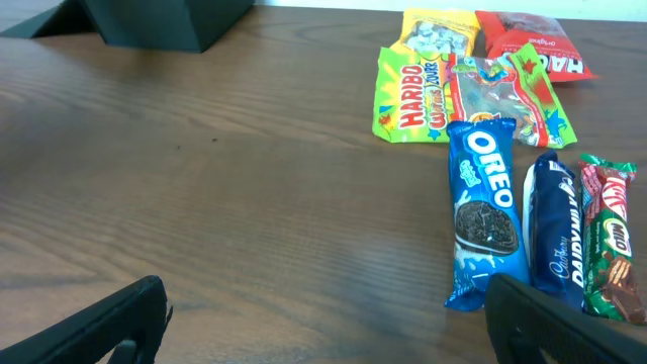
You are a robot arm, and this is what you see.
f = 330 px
Q: does the gripper need to shift right to line up with the Oreo pack at 488,247
(yes/no)
A: yes
Q: Does the KitKat bar at 612,298 lie on the left-hand or right-hand side of the gripper?
A: right
Q: Guess how far the KitKat bar at 612,298 is from the lens. In centimetres, please. Roughly is fine. Digits only.
A: 20
Q: What's the remaining forward stroke to the Oreo pack at 488,247 in centimetres? Roughly is fine. Digits only.
A: 9
